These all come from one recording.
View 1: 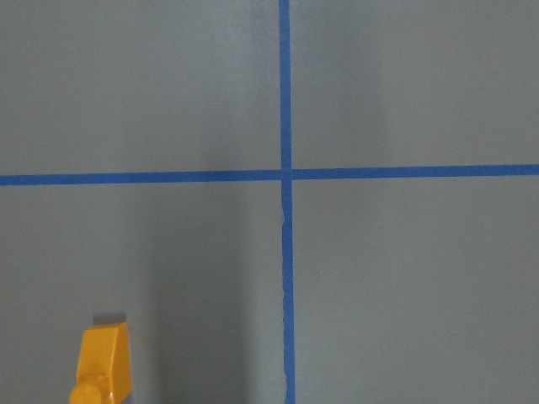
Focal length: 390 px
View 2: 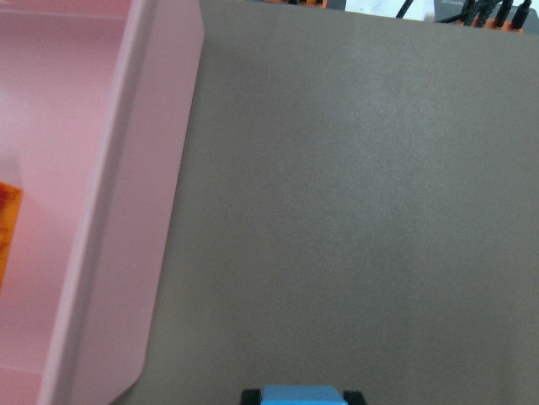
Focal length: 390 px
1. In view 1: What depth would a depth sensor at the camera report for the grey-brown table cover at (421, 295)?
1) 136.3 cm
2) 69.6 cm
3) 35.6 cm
3
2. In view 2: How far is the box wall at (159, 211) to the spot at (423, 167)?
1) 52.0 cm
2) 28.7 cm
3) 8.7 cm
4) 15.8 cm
4
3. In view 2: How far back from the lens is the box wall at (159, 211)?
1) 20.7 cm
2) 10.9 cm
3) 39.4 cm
1
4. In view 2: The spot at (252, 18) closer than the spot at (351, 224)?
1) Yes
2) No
2
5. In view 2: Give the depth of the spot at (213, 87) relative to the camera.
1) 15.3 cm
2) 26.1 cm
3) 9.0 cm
2
